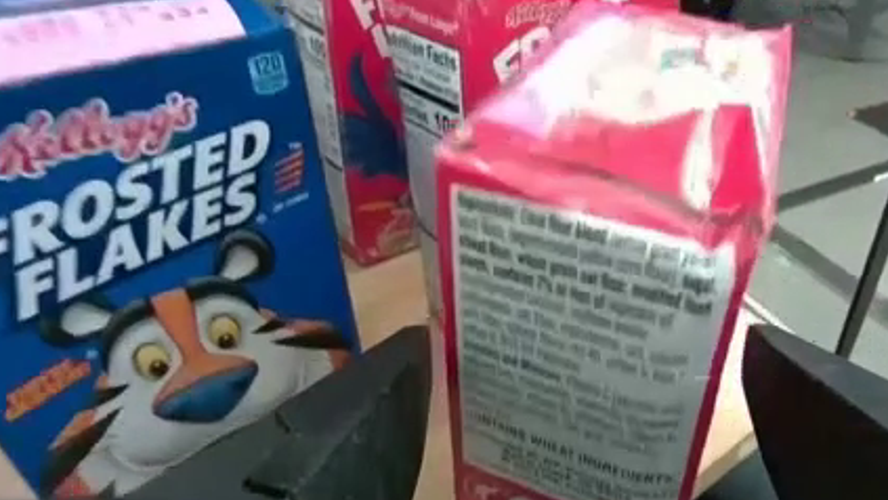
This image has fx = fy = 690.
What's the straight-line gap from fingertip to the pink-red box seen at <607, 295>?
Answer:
1.2 inches.
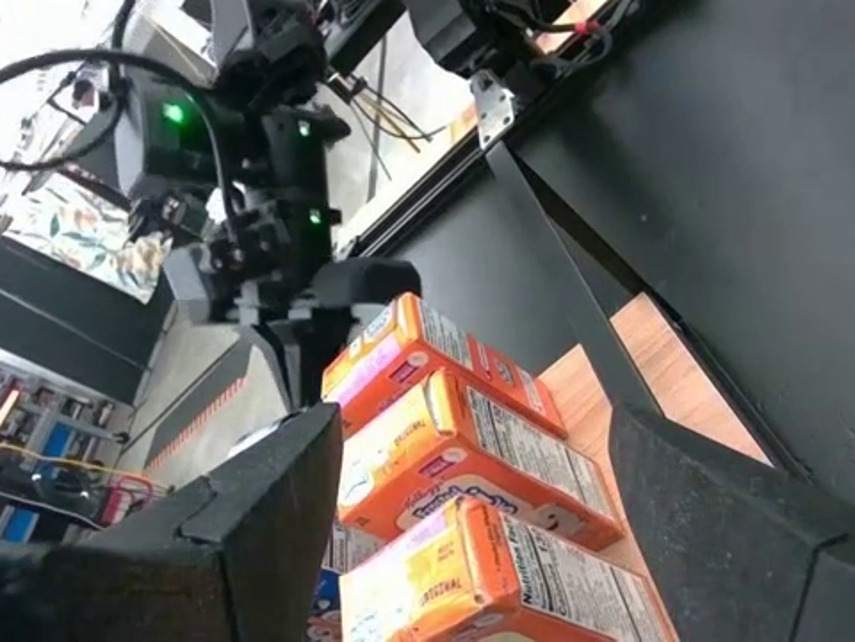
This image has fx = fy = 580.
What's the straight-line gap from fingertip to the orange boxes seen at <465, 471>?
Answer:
5.3 inches.
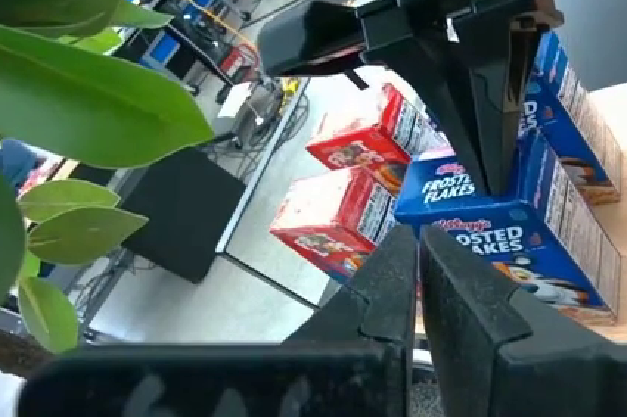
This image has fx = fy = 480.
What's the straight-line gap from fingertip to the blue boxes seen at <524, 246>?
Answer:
4.8 inches.
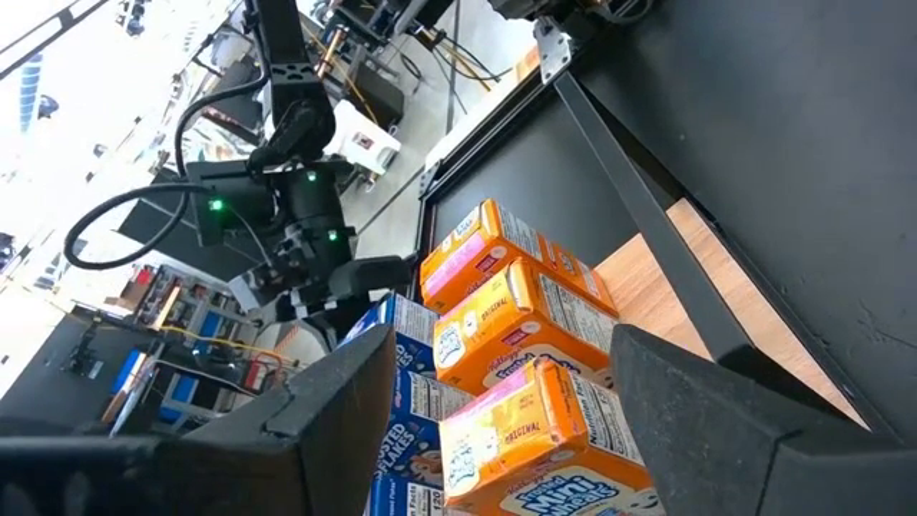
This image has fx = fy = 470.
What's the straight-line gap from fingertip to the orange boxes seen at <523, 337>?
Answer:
5.0 inches.
